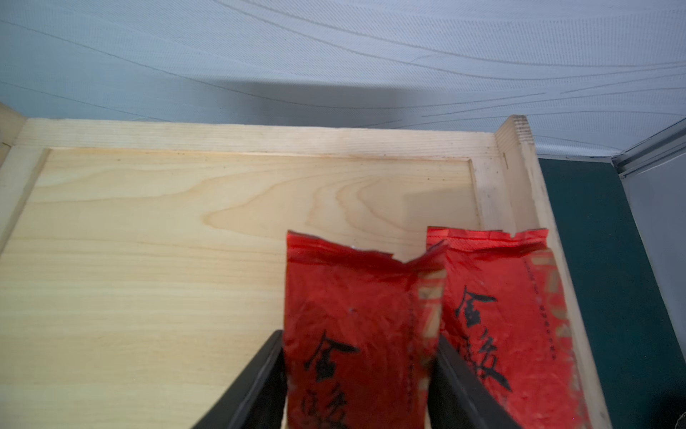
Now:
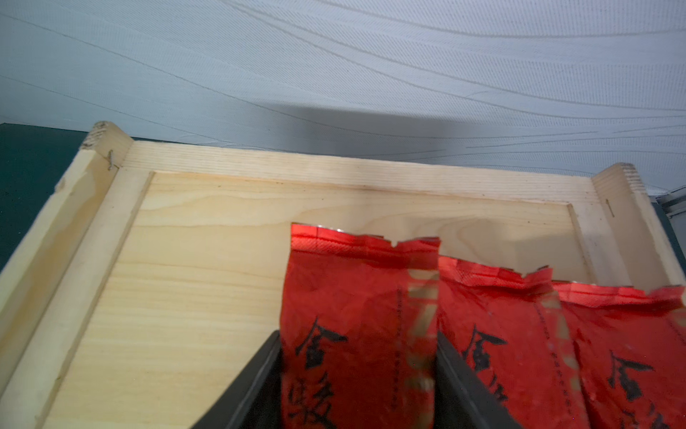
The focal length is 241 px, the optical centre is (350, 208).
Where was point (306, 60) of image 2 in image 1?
[240, 30]
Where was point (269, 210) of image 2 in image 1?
[169, 180]
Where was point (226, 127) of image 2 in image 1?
[177, 108]
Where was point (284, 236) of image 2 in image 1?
[184, 205]
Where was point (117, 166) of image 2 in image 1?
[8, 145]
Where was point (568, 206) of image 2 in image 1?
[468, 161]
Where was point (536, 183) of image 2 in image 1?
[439, 141]
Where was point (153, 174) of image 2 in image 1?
[49, 151]
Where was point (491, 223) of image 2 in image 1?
[390, 182]
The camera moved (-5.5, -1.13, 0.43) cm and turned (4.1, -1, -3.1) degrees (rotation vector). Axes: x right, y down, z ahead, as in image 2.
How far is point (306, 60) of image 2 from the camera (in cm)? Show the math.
Match in image 1: (240, 30)
Lens distortion: small, but non-square pixels can throw off triangulation
Estimated depth ~ 26.5 cm
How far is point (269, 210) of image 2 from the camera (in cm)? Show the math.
Match in image 1: (169, 180)
Lens distortion: small
Without the rotation = (169, 180) rotated by (-4.1, 1, 3.1) degrees = (178, 188)
Shift in x = 178 - 269 = -91 px
Pixels from centre = 178 - 350 = -172 px
Depth = (focal length * move right - pixels from centre * move ahead) / shift = (241 * (-5.5) - (-172) * 0.43) / (-91) = (-1325.5 - (-73.96)) / (-91) = -1251.54 / (-91) = 13.8 cm
